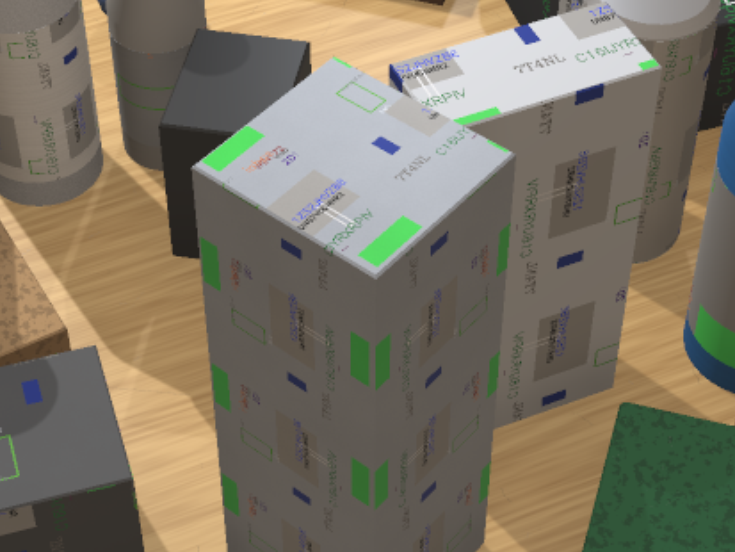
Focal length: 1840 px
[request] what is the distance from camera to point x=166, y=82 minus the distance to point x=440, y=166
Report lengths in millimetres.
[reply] 255
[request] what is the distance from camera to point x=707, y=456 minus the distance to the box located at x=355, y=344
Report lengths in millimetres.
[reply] 155
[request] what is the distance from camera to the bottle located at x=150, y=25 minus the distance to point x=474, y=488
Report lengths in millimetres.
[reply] 116
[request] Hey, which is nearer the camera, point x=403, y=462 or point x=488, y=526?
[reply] point x=403, y=462
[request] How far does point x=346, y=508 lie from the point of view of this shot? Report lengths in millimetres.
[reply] 618
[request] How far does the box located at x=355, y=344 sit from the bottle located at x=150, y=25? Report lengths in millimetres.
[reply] 282
